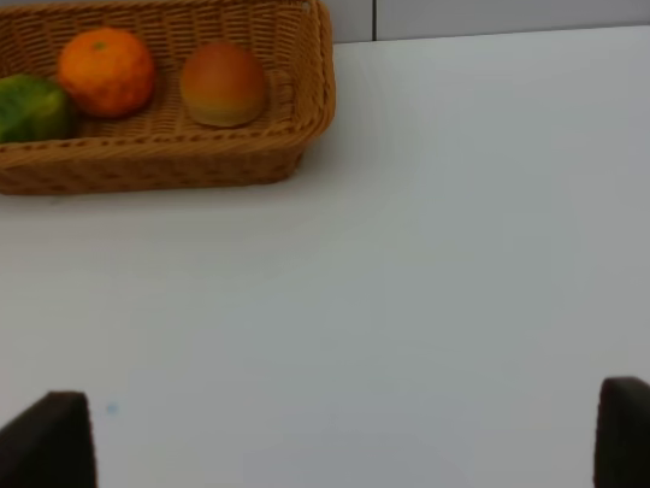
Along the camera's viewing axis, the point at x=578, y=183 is 53 cm out.
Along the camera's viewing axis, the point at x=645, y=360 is 43 cm out.
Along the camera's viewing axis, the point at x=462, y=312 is 46 cm out.
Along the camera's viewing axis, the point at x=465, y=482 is 39 cm out.
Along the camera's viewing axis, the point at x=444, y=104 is 61 cm out.
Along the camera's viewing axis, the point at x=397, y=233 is 51 cm out.
